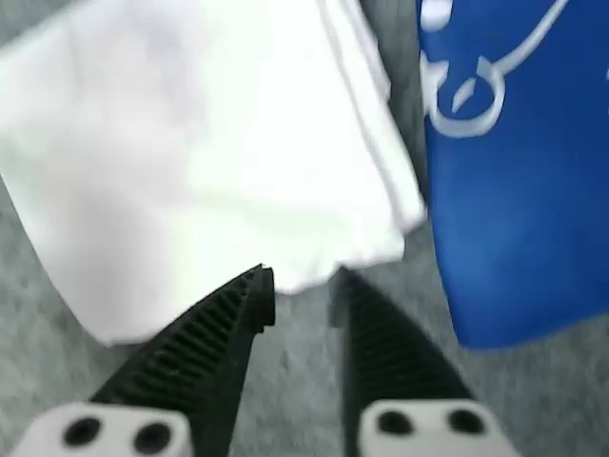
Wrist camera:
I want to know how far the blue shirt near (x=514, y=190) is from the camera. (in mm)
Maybe 181 millimeters.

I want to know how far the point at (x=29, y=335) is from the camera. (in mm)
Approximately 238 millimeters.

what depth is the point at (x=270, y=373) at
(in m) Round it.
Close to 0.23 meters.

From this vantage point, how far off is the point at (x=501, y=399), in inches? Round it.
9 inches from the camera.

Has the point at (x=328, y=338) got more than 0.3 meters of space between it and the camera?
No.

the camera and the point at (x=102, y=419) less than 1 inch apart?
No.

